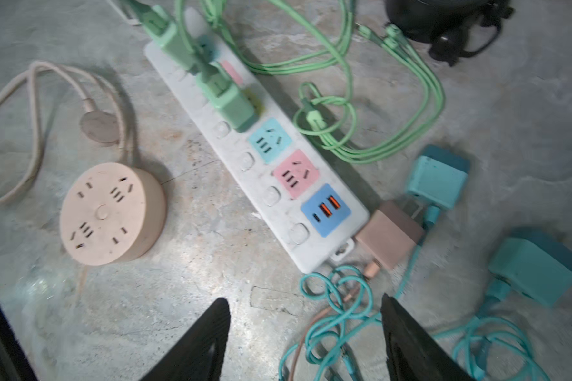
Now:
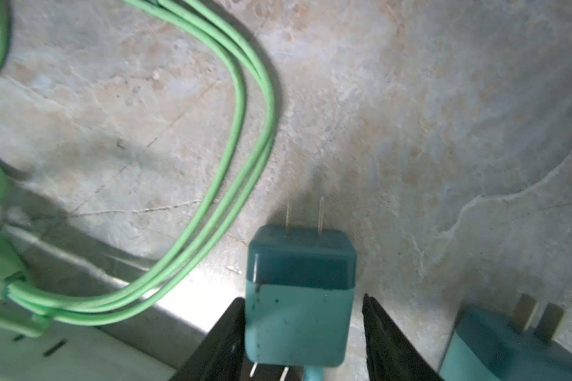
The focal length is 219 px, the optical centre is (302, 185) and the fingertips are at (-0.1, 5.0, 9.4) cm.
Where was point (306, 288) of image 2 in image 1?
[448, 165]
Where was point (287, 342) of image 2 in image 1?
[433, 185]
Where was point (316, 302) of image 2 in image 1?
[450, 172]
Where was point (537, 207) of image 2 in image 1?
[562, 192]
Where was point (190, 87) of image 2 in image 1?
[405, 90]
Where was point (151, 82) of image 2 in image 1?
[390, 83]
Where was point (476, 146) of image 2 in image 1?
[533, 153]
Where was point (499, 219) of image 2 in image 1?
[540, 191]
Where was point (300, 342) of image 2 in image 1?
[438, 188]
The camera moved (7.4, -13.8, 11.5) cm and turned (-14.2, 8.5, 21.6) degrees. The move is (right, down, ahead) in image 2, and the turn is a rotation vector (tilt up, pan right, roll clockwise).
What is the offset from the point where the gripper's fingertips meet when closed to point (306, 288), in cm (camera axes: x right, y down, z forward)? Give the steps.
Same point in image 1: (448, 165)
Lens distortion: small
With the camera's turn undone = (448, 165) rotated by (14.2, -8.5, -21.6) degrees = (388, 65)
Disparity in y = 65 - 288 = -223 px
Pixels from centre = 65 - 185 = -120 px
Depth = (focal length × move down - pixels from centre × move ahead) / disparity = (219 × (-13.8) - (-120) × 11.5) / (-223) = (-3022.2 - (-1380)) / (-223) = -1642.2 / (-223) = 7.4 cm
Right of the camera ≈ 0.1 cm
Down from the camera ≈ 3.3 cm
Offset = (right, down, depth) - fingertips = (0.1, 3.3, 7.4) - (-0.1, 5.0, 9.4) = (0.2, -1.7, -2.0) cm
Would the fingertips close on that exact spot? no
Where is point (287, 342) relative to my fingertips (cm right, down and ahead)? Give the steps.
Same point in image 1: (433, 185)
Lens distortion: small
With the camera's turn undone = (433, 185) rotated by (14.2, -8.5, -21.6) degrees = (380, 90)
Disparity in y = 90 - 342 = -252 px
Pixels from centre = 90 - 185 = -95 px
Depth = (focal length × move down - pixels from centre × move ahead) / disparity = (219 × (-13.8) - (-95) × 11.5) / (-252) = (-3022.2 - (-1092.5)) / (-252) = -1929.7 / (-252) = 7.7 cm
Right of the camera ≈ -0.6 cm
Down from the camera ≈ 5.2 cm
Offset = (right, down, depth) - fingertips = (-0.6, 5.2, 7.7) - (-0.1, 5.0, 9.4) = (-0.5, 0.2, -1.7) cm
Would the fingertips close on that exact spot? yes
